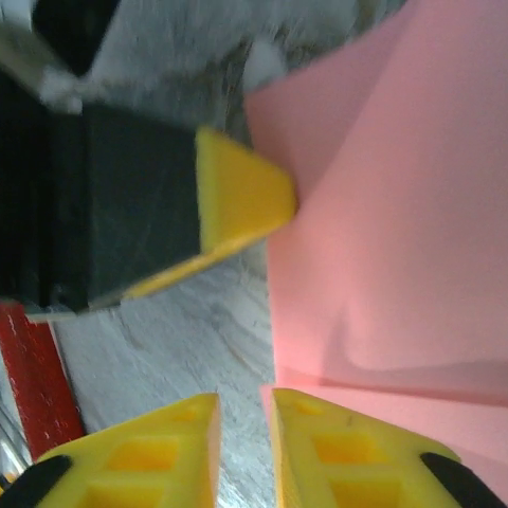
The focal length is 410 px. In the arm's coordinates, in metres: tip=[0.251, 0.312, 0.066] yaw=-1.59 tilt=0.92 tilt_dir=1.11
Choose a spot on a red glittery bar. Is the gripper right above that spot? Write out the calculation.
Red glittery bar: pixel (43, 397)
Going straight down, the gripper lands at: (371, 358)
Offset right in the image ~ -0.265 m
Offset up in the image ~ -0.091 m
Image right, in the arm's axes = (cos(yaw), sin(yaw)) = (cos(-1.59), sin(-1.59)) = (-0.019, -1.000)
Image up, in the arm's axes = (-sin(yaw), cos(yaw)) = (1.000, -0.019)
Move = offset right * image right + offset up * image up = -0.265 * (-0.019, -1.000) + (-0.091) * (1.000, -0.019) = (-0.086, 0.267) m
Target = tip + move = (0.251, 0.312) + (-0.086, 0.267) = (0.165, 0.579) m
Distance to move = sqrt((-0.086)**2 + 0.267**2) = 0.281 m
Lined up (within 0.02 m)? 0.281 >= 0.02, so no
